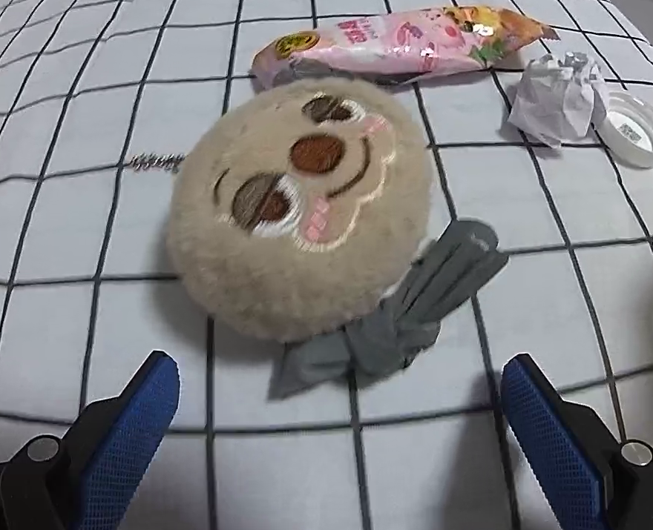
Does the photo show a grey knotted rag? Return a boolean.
True

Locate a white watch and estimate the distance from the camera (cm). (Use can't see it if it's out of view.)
can't see it

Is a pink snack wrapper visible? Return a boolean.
True

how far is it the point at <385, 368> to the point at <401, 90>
Approx. 11.7 centimeters.

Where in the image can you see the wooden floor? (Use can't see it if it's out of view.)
can't see it

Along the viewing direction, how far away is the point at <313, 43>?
Approx. 15.3 centimeters.

